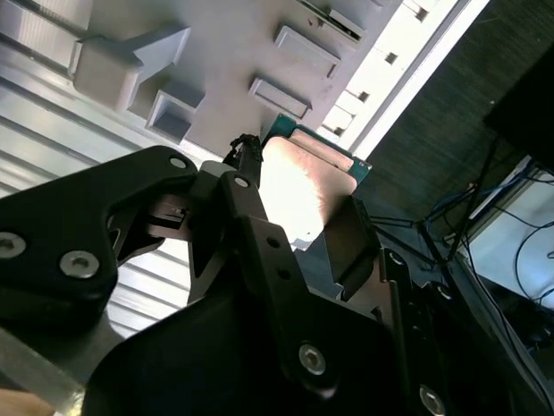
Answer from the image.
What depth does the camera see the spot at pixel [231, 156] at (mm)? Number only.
148
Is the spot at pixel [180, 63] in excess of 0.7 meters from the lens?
no
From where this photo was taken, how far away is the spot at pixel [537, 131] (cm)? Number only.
99.5
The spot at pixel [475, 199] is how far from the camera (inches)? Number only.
45.1
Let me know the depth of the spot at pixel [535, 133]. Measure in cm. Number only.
99.6
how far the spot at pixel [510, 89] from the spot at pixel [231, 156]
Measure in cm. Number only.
130.6
